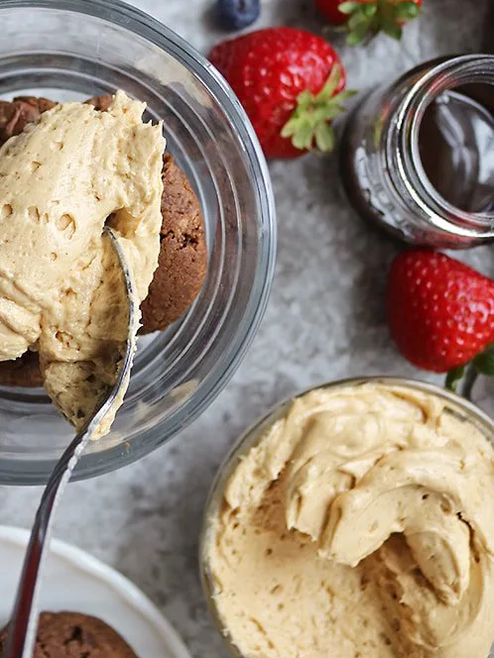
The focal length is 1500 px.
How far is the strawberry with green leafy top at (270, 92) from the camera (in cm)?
42.2
